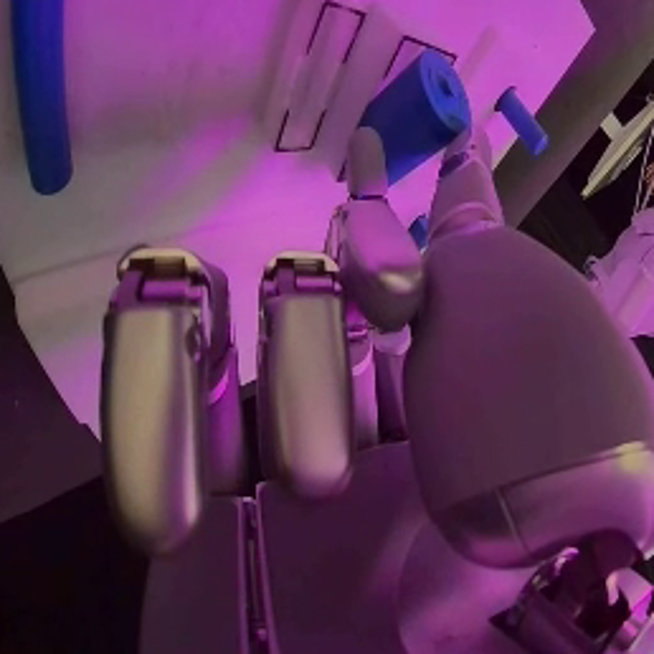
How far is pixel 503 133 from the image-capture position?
0.251 meters

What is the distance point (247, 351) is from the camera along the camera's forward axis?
0.998ft

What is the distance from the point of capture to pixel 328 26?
10.0cm

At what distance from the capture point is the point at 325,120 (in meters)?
0.135

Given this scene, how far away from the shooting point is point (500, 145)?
272 millimetres

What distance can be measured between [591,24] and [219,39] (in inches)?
12.29

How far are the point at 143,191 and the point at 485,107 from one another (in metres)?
0.217

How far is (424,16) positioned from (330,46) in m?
0.055

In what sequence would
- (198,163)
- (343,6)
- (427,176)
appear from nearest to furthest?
(343,6)
(198,163)
(427,176)

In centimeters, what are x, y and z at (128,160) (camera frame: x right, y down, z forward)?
(-7.8, -4.4, 11.5)

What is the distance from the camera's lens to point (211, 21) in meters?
0.091

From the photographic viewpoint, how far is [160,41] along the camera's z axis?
0.088 meters

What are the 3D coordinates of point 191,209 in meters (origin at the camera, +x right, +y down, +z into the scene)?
(-0.065, -0.040, 0.152)

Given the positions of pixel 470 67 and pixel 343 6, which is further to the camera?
pixel 470 67

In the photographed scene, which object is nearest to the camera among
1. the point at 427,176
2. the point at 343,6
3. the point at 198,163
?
the point at 343,6

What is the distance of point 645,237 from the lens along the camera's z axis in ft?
0.763

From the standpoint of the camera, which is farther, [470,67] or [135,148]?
[470,67]

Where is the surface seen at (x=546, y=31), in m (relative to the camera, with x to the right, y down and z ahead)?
(0.150, -0.169, 0.167)

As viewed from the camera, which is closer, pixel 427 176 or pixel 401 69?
pixel 401 69

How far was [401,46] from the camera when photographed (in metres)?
0.112

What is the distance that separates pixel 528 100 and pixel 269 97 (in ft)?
0.773

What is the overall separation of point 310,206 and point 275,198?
0.029 m
